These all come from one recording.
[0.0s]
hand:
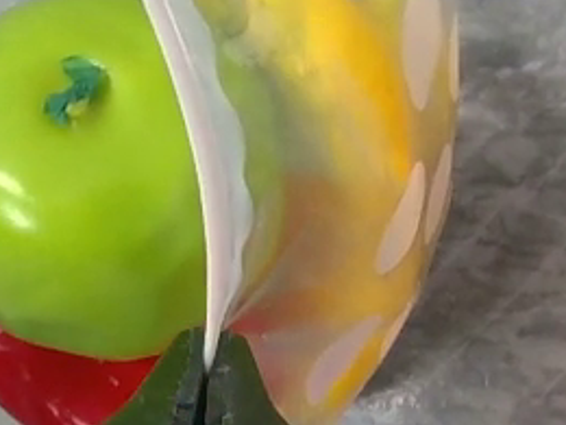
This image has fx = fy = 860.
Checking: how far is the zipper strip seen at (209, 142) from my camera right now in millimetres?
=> About 136 millimeters.
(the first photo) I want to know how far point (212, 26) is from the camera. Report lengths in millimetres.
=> About 144 millimeters.
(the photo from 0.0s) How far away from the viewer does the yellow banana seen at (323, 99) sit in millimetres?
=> About 164 millimeters.
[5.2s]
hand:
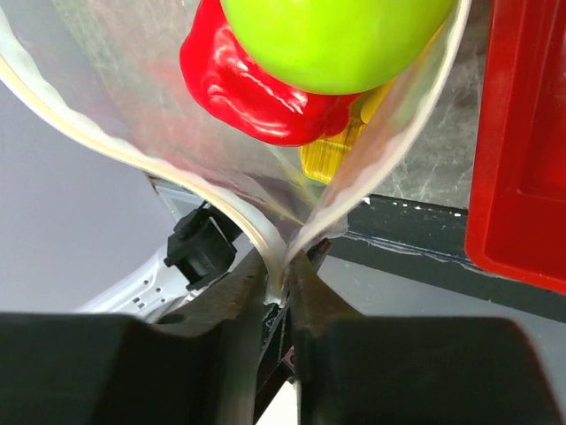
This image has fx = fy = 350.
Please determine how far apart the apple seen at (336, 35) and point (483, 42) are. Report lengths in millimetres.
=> About 189 millimeters.
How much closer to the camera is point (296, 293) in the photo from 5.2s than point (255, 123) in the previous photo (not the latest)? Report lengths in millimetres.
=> 56 millimeters.
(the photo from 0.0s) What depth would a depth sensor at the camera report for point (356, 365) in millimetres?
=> About 198 millimeters.
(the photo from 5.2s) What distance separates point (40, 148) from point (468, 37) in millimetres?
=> About 632 millimeters.
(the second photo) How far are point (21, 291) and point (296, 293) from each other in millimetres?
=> About 680 millimeters.
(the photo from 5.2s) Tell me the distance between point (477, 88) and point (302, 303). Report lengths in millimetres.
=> About 242 millimeters.
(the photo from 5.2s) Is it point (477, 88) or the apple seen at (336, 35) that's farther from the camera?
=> Point (477, 88).
